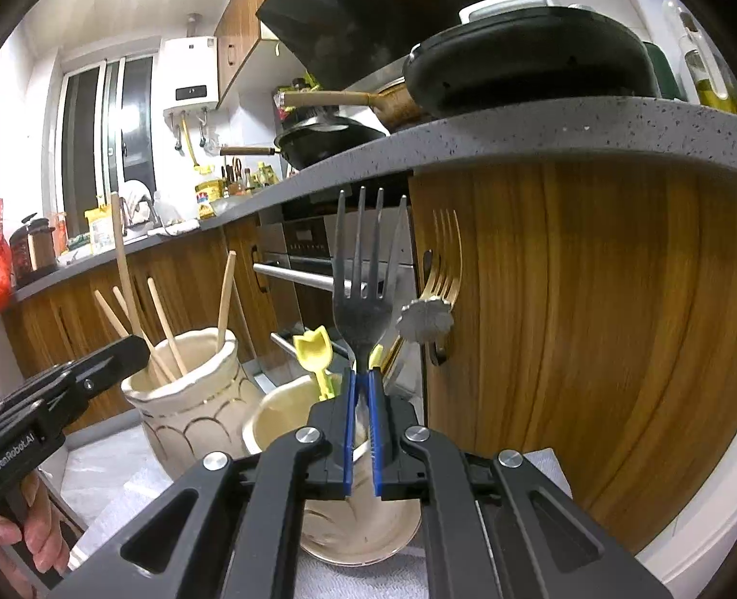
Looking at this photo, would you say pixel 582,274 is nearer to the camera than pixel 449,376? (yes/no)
yes
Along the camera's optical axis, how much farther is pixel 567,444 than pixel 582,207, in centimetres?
6.1
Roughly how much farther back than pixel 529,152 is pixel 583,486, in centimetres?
4.0
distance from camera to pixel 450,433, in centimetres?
42.1
